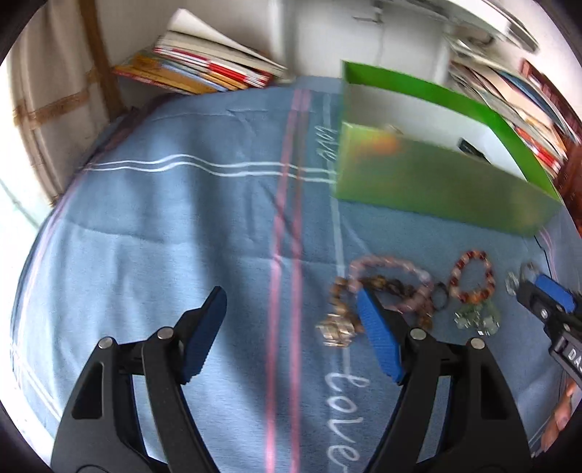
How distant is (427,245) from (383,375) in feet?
0.357

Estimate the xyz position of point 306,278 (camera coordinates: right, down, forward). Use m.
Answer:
(0.011, 0.032, 0.148)

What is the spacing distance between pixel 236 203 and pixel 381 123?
221 mm

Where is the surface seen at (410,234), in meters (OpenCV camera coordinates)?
(0.100, 0.003, 0.167)

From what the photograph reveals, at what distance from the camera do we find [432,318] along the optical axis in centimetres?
12.7

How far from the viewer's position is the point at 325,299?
5.52 inches

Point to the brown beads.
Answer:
(342, 302)

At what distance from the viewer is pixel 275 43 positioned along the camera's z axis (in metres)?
0.313

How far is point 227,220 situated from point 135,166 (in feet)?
0.565

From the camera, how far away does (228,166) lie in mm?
214

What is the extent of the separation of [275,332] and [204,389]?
0.060 meters

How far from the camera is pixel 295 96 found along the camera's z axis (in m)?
0.300

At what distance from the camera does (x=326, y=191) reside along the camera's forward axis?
0.194m

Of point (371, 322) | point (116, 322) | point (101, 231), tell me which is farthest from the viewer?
point (101, 231)

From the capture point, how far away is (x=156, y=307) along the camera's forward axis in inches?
5.27

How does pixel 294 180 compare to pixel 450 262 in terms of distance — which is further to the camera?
pixel 294 180

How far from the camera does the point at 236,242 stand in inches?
6.46

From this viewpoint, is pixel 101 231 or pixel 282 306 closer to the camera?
pixel 282 306
